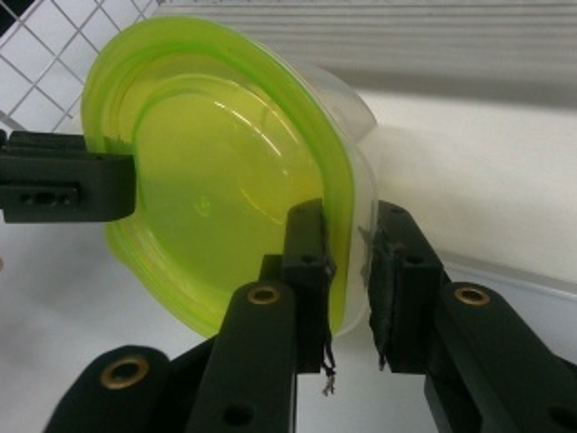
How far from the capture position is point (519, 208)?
153mm

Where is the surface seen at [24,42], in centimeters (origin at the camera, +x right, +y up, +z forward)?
(-25.6, 16.9, 39.4)

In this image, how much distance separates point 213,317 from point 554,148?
15.6 centimetres

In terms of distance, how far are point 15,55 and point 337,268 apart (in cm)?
43.2

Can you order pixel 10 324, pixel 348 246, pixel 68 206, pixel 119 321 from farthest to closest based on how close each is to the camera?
pixel 10 324 → pixel 119 321 → pixel 68 206 → pixel 348 246

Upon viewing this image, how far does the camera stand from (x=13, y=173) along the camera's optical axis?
13.5 centimetres

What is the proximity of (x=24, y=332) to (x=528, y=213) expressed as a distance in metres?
0.256

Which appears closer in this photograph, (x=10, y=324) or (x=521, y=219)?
(x=521, y=219)

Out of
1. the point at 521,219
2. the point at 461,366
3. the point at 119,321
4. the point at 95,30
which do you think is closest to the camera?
the point at 461,366

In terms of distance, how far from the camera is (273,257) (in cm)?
9.3

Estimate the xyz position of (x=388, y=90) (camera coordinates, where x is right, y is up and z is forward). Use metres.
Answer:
(0.052, 0.066, 0.203)

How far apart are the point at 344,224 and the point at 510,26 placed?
17.5cm

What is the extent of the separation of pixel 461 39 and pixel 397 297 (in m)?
0.182

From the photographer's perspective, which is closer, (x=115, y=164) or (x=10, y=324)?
(x=115, y=164)

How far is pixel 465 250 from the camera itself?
15.3cm

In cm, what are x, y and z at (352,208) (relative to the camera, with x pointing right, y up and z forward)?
(1.5, 0.2, 9.4)

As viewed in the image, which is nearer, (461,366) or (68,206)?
(461,366)

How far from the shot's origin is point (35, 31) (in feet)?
1.298

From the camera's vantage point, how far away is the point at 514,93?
0.585ft

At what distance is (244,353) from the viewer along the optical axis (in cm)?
5.9

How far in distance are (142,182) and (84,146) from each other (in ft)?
0.072

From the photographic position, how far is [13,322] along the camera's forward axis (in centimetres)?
22.6

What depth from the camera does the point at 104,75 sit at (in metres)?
0.126
